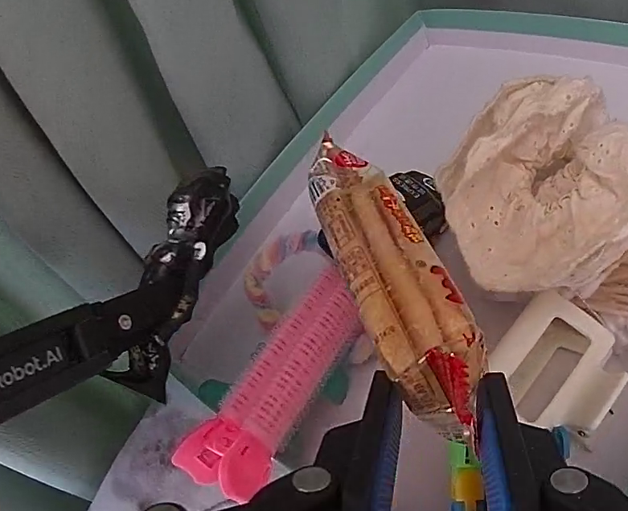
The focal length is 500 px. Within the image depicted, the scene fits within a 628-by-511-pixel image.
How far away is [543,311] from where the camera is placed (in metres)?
0.160

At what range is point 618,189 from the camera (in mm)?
129

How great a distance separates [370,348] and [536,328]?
2.63 inches

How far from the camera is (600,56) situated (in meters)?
0.235

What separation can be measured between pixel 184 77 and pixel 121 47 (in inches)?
1.50

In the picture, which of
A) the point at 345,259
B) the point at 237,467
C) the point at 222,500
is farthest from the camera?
the point at 222,500

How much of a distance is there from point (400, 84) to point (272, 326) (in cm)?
17.4

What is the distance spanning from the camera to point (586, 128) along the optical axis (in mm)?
140

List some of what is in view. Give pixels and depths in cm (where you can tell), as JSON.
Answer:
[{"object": "pink hair clip", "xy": [280, 389], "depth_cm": 16.7}, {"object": "coloured toy", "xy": [469, 502]}, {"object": "biscuit packet", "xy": [392, 285], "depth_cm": 11.9}, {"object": "lace fabric", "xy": [561, 196]}]

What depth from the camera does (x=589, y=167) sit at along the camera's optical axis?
13.4cm

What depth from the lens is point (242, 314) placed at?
236mm

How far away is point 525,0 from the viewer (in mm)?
276

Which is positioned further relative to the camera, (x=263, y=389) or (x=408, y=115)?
(x=408, y=115)

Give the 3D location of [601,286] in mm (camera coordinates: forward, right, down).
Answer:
(158, 104, 12)

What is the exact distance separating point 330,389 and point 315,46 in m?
0.203

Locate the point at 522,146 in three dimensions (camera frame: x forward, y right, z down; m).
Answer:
(0.147, 0.066, -0.036)

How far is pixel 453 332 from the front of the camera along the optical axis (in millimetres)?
108

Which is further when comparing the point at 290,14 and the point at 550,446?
the point at 290,14
